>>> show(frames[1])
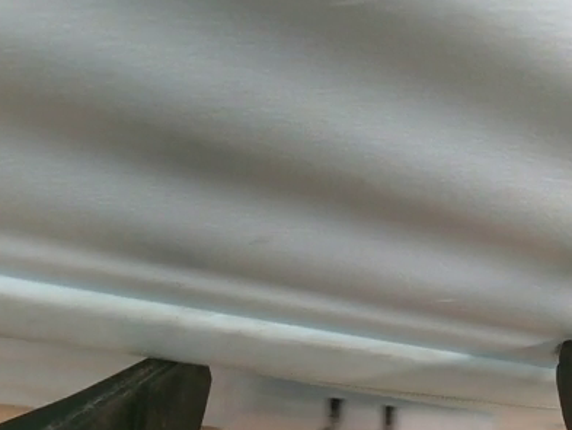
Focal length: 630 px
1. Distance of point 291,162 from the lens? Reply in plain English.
Somewhere near 0.094 m.
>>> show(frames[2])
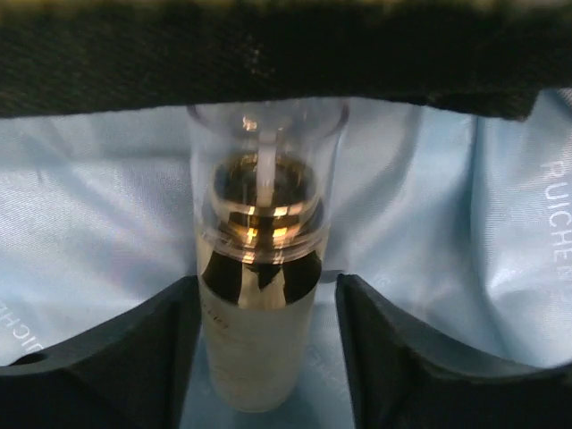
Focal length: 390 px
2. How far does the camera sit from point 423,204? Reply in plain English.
Point 423,204 sits about 0.125 m away.
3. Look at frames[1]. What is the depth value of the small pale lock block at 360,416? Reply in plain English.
I'd estimate 0.160 m.
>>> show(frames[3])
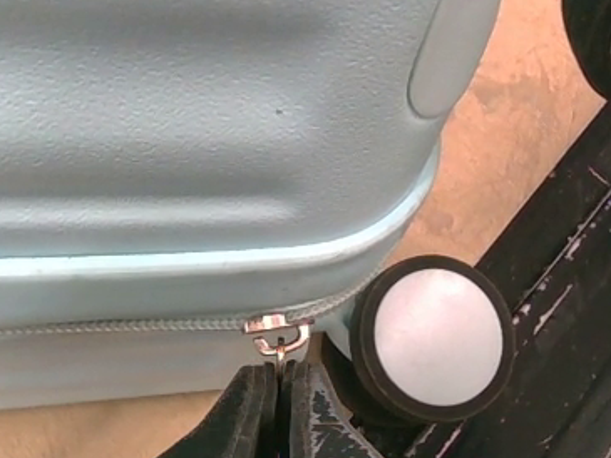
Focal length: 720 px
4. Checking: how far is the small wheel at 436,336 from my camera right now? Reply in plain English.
Depth: 0.235 m.
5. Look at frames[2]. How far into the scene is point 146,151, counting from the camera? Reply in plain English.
Roughly 0.108 m.
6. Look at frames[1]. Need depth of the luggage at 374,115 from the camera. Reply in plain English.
Estimated at 0.086 m.
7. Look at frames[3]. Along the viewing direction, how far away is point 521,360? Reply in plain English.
It's roughly 0.282 m from the lens.
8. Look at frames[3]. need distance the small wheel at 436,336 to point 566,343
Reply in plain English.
roughly 0.085 m
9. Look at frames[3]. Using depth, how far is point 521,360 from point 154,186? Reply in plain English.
Straight line: 0.204 m.
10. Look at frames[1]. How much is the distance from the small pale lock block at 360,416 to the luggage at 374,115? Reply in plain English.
About 0.100 m apart.
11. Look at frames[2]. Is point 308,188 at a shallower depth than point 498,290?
Yep.
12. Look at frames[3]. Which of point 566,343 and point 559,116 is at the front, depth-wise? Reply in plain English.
The closer one is point 566,343.
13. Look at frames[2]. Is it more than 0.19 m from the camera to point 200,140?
Nope.
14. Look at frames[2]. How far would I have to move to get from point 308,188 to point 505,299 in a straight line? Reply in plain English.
That's roughly 0.078 m.
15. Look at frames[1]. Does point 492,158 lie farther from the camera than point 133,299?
Nope.
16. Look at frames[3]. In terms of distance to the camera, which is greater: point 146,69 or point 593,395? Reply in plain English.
Point 593,395 is more distant.
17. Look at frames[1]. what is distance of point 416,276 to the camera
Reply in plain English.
It's roughly 0.113 m from the lens.
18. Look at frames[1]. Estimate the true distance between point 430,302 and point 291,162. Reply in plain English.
I'd say 0.045 m.
